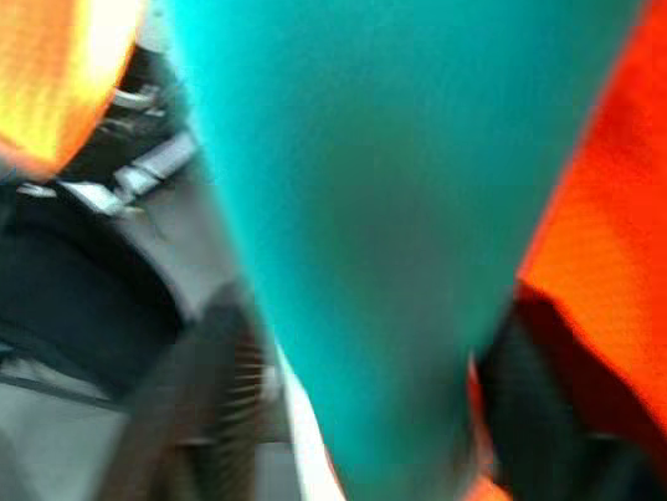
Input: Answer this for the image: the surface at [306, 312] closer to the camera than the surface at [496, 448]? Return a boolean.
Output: true
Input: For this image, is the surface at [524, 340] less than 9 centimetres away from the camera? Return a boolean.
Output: true
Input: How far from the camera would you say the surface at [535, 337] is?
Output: about 6.8 centimetres
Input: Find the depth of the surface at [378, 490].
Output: about 8.1 centimetres
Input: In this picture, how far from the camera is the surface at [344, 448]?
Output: about 7.3 centimetres
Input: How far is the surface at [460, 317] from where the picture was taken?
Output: about 6.6 centimetres
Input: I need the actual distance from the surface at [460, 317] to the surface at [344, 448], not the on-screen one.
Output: about 2.7 centimetres
